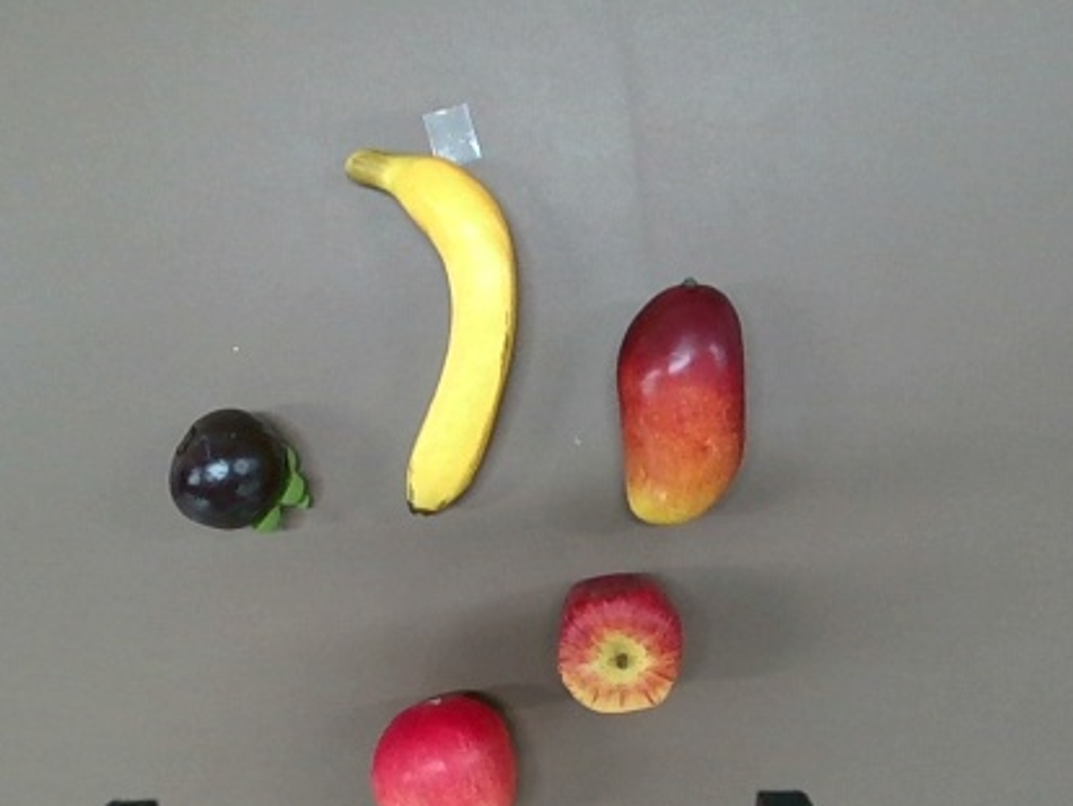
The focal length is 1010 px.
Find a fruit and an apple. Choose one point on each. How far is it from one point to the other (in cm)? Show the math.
Fruit: at (444, 776), depth ≈ 51.0 cm
Apple: at (620, 646), depth ≈ 49.7 cm
Offset across the image ≈ 11.2 cm
Depth offset = 51.0 - 49.7 = 1.3 cm
Total distance = √(offset across the image² + depth offset²) = √(11.2² + 1.3²) = 11.3 cm
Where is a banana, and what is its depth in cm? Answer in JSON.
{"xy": [480, 322], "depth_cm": 50.0}
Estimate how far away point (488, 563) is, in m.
0.557
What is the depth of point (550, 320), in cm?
53.4
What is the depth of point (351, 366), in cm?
54.5
